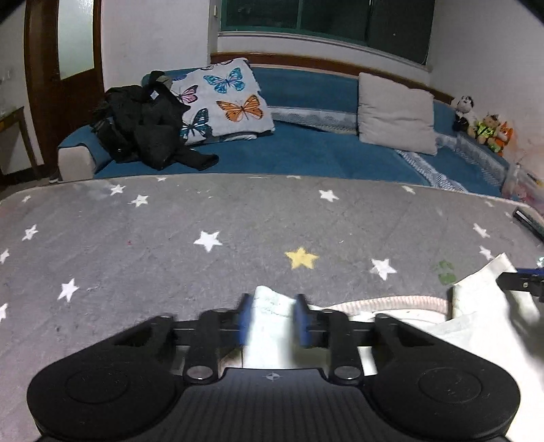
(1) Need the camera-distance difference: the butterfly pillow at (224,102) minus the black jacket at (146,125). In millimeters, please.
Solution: About 195 millimetres.
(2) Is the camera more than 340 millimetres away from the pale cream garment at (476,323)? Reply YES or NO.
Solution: NO.
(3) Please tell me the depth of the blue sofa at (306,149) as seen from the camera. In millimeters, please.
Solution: About 1183 millimetres.
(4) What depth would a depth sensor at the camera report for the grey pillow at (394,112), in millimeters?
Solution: About 1316 millimetres.
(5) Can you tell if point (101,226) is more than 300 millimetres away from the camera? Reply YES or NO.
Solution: NO.
